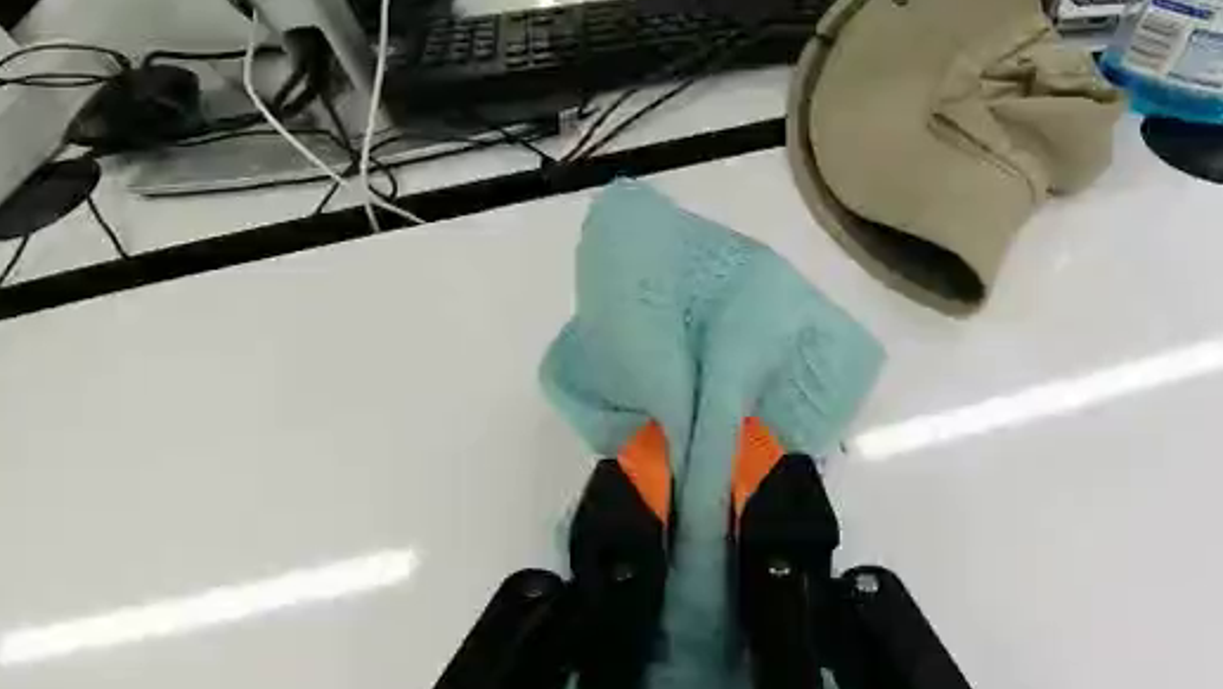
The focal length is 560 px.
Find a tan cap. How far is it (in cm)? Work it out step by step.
Location: (923, 112)
Edge pixels: (807, 207), (1088, 55)
Span in the image = √((1088 − 807)² + (207 − 55)²) = 319 px
Physical span ≈ 21.4 cm
Distance = focal length × physical span / span in the image = 560 × 21.4 / 319 = 37.6 cm
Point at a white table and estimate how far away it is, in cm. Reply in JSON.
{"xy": [275, 441], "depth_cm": 28.4}
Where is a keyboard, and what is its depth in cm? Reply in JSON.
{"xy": [604, 39], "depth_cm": 42.9}
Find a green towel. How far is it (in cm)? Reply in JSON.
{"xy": [684, 311], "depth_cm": 16.0}
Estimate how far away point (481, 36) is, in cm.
44.2
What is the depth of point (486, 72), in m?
0.41
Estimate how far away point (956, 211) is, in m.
0.31
